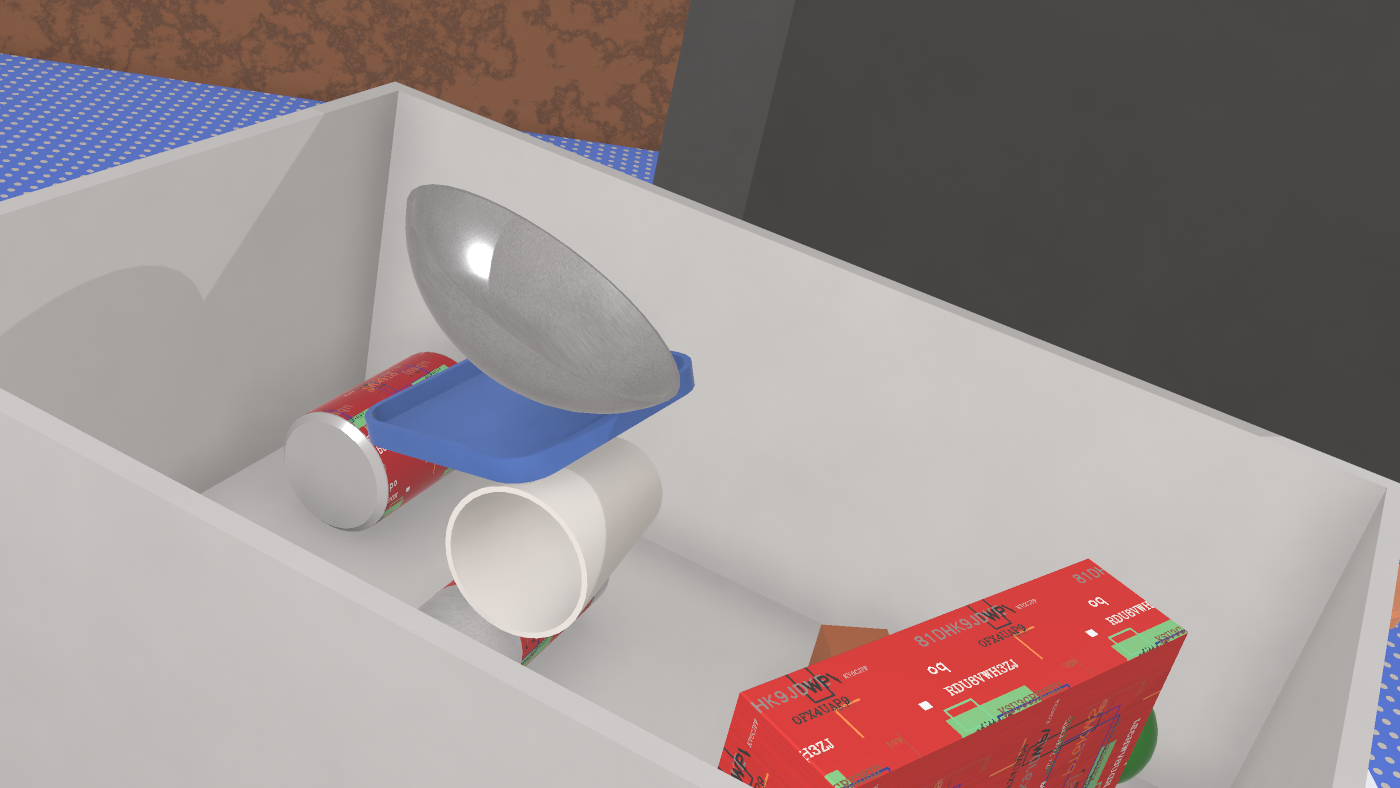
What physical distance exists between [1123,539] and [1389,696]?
78.17 inches

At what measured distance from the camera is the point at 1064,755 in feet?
2.122

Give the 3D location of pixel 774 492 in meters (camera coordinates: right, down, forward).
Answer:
(0.043, 0.057, 0.872)

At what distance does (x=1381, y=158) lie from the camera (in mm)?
801

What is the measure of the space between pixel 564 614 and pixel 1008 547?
0.813ft

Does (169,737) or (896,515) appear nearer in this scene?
(169,737)

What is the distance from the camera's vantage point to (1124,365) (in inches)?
35.58

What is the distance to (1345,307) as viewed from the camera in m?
0.838

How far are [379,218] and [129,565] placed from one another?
0.429 meters

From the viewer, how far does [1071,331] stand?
910 millimetres

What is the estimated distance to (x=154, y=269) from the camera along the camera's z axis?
76.1cm

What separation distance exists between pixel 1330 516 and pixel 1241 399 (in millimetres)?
163

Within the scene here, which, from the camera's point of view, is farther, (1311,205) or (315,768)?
(1311,205)

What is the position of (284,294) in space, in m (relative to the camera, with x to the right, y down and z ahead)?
(-0.240, -0.058, 0.869)

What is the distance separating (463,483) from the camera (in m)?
0.938

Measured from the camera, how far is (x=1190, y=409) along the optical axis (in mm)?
741

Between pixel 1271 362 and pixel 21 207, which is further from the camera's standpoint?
pixel 1271 362
